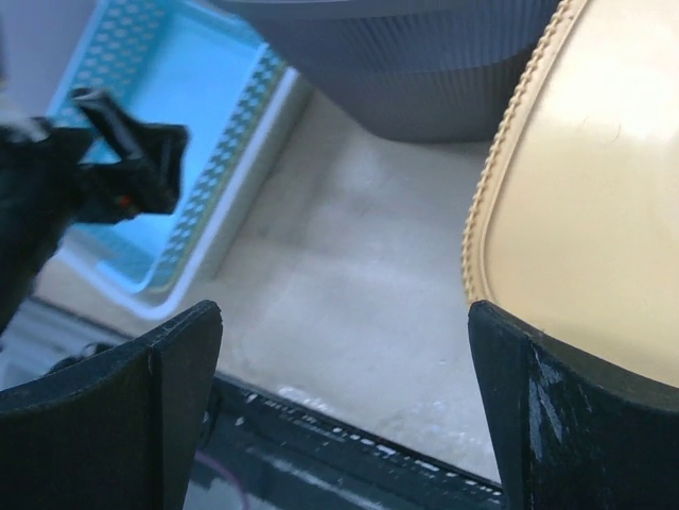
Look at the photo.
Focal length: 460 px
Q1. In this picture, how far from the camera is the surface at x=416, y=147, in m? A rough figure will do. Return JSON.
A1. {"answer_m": 0.50}

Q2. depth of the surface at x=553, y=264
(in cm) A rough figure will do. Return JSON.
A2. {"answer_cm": 18}

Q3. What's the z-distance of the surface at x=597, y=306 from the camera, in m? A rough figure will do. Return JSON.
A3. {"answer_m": 0.17}

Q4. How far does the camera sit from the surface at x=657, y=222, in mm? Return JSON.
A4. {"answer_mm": 166}

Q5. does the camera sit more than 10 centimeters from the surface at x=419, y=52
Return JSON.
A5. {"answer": true}

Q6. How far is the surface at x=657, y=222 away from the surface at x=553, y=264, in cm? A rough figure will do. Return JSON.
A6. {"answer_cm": 4}

